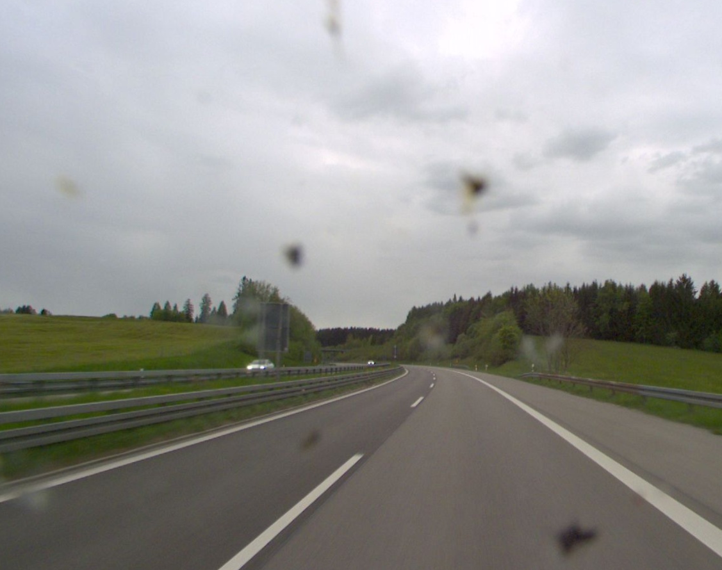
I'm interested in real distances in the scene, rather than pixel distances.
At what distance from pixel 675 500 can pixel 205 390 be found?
53.9ft

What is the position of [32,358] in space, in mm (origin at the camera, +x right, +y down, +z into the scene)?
(-32147, 7732, 68198)

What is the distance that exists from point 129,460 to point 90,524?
186 inches

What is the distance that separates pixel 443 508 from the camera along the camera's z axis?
6209mm

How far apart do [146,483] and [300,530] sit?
367 cm

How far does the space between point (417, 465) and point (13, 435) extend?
18.8 ft

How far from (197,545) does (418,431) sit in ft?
28.6

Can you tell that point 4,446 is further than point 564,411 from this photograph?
No

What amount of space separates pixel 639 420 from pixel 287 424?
9.05 meters

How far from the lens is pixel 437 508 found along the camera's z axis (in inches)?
244

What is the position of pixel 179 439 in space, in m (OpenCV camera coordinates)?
(-3.72, 3.27, 13.65)

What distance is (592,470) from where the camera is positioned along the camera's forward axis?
309 inches

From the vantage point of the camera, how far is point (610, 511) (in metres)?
5.69

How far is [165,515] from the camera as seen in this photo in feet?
21.7

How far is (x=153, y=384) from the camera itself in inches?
768

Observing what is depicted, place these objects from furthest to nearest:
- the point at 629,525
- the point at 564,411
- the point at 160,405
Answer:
the point at 564,411, the point at 160,405, the point at 629,525

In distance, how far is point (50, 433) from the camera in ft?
34.2

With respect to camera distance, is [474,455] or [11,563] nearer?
[11,563]

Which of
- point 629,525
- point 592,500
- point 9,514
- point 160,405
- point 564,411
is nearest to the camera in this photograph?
point 629,525

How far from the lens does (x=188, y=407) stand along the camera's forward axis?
15.1 m

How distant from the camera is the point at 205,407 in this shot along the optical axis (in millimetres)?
16122

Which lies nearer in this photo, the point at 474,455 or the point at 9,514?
the point at 9,514

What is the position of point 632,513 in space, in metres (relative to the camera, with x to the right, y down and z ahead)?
(2.65, 2.19, 5.52)
